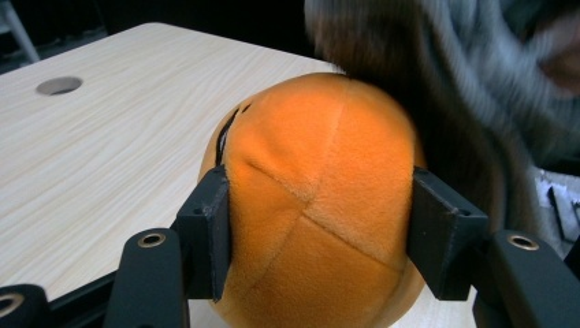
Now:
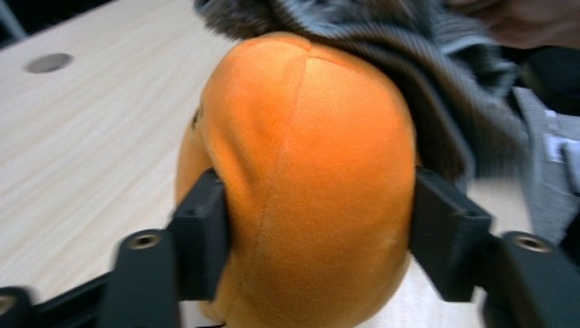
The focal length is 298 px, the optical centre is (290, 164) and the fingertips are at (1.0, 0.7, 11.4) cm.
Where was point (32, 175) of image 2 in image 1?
[32, 197]
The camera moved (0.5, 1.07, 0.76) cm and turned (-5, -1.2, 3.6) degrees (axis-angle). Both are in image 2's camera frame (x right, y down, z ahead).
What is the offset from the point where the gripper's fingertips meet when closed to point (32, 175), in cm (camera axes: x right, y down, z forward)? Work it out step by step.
In image 1: (32, 197)
Lens distortion: small
Without the rotation = (32, 197) rotated by (5, 1.2, -3.6) degrees = (46, 186)
Shift in x = 46 - 32 = 14 px
Pixels from centre = 46 - 290 = -244 px
Depth = (focal length · move right - pixels from centre · move ahead) / shift = (298 · 0.5 - (-244) · 0.76) / 14 = (149 - (-185.44)) / 14 = 334.44 / 14 = 23.9 cm
Right of the camera ≈ -20.9 cm
Down from the camera ≈ 0.9 cm
Offset = (right, down, depth) - fingertips = (-20.9, 0.9, 23.9) - (1.0, 0.7, 11.4) = (-21.9, 0.2, 12.5) cm
Between the fingers? no
